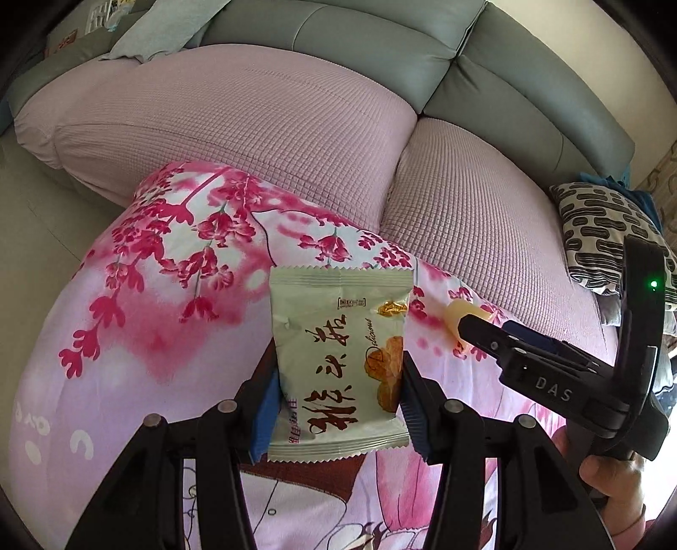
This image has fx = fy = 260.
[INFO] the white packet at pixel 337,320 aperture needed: 5.1 centimeters.
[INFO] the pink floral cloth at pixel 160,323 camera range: 12.7 centimeters.
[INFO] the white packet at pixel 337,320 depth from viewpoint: 10.7 centimeters.
